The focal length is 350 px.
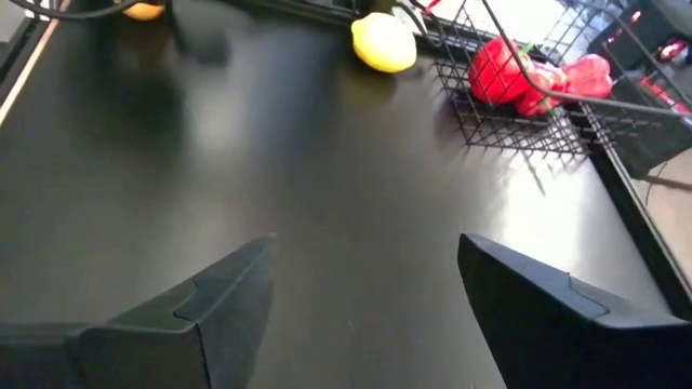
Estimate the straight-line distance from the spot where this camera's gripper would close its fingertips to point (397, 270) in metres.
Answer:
0.23

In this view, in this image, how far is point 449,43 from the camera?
1.752 ft

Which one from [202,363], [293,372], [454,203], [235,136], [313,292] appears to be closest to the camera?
[202,363]

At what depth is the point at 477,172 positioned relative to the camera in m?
0.43

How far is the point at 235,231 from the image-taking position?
29.8 cm

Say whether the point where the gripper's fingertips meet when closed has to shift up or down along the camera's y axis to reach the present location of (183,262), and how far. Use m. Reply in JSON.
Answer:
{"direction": "down", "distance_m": 0.033}

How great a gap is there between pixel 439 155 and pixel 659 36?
2812 mm

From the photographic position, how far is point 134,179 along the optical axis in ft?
0.96

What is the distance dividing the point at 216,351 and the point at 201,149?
0.29 m

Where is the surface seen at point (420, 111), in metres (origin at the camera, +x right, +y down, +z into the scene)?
(0.091, -0.107, 0.455)

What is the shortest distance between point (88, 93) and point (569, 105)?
25.52 inches

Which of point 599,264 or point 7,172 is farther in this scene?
point 599,264

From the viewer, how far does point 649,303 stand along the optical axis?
16.32 inches

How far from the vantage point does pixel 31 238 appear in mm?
248

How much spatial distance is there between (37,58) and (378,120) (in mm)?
338

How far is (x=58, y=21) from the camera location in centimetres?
34.7

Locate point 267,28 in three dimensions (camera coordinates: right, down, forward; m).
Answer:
(-0.103, -0.210, 0.444)

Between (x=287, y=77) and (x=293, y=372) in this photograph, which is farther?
(x=287, y=77)

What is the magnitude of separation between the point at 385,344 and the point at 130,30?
0.41 meters

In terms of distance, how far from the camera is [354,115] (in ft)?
1.36

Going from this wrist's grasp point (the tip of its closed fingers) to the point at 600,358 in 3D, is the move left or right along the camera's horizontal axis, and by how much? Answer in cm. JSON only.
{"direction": "right", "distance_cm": 3.1}

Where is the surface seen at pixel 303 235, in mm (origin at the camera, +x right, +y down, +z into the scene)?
(-41, 36, 316)

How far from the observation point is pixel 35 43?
1.055 ft

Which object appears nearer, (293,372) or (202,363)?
(202,363)

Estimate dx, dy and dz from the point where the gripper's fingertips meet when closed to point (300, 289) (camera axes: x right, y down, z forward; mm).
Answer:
(-51, 59, 182)

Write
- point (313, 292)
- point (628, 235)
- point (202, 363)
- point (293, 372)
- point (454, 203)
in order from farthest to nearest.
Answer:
point (628, 235), point (454, 203), point (313, 292), point (293, 372), point (202, 363)

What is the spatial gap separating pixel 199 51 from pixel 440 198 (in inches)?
12.26
